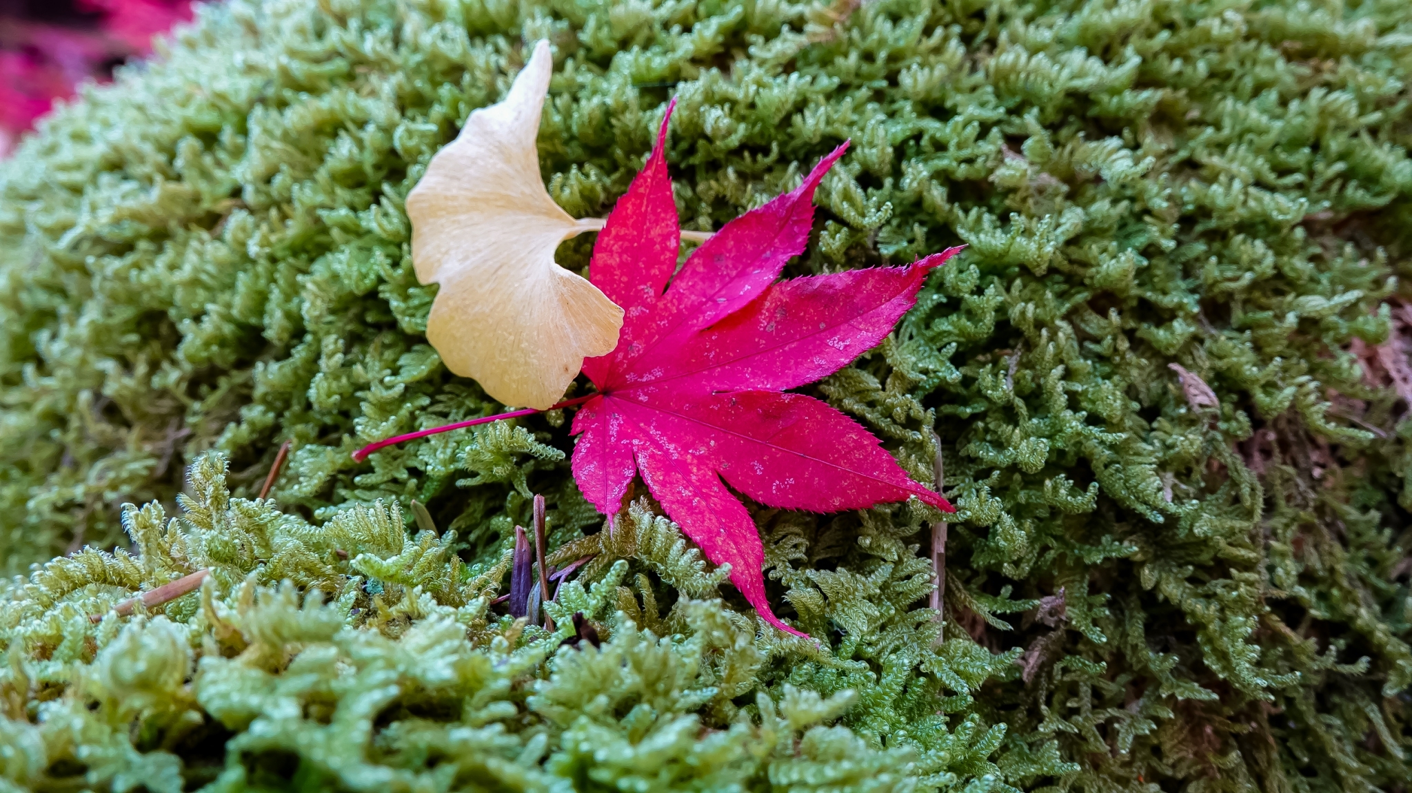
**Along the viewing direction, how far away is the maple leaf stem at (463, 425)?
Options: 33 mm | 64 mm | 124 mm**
124 mm

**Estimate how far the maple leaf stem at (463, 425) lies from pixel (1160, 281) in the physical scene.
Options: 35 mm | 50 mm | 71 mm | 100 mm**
100 mm

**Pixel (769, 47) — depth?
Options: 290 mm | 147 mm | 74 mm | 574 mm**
147 mm

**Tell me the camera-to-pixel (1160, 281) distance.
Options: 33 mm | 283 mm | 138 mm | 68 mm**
138 mm

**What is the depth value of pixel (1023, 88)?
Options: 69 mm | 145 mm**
145 mm

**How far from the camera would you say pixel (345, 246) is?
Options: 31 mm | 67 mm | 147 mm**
147 mm

